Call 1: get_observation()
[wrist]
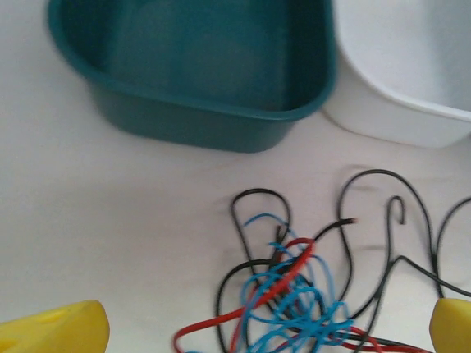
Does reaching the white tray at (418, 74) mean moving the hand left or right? right
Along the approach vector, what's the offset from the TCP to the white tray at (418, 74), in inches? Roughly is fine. 11 inches
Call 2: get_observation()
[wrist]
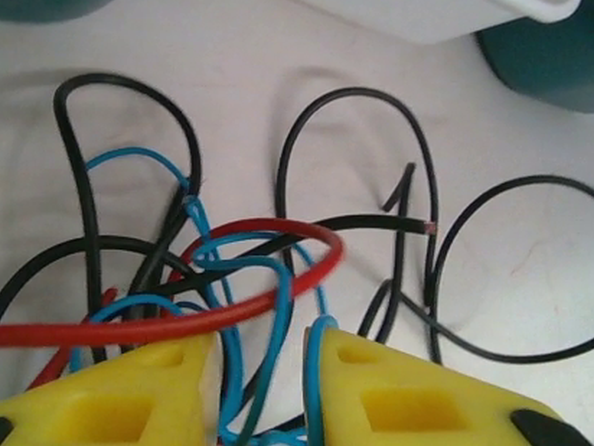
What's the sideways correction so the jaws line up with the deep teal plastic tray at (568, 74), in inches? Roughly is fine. 6 inches right
